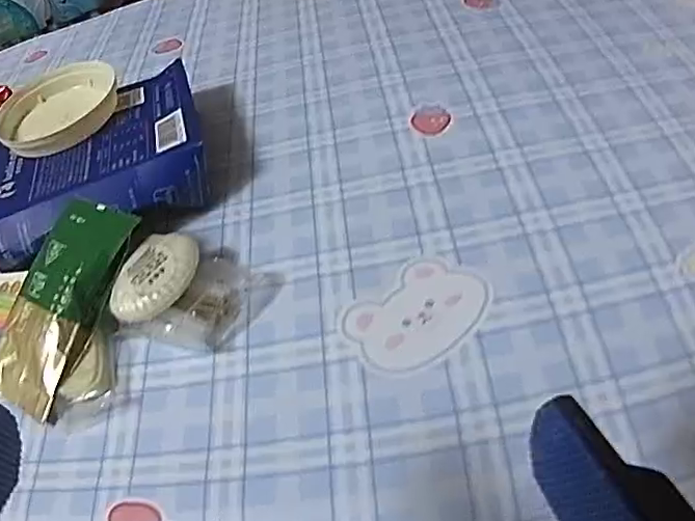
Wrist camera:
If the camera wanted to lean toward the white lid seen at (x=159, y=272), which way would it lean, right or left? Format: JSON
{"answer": "left"}
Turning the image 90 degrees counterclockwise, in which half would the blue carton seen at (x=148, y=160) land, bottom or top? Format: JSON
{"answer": "bottom"}
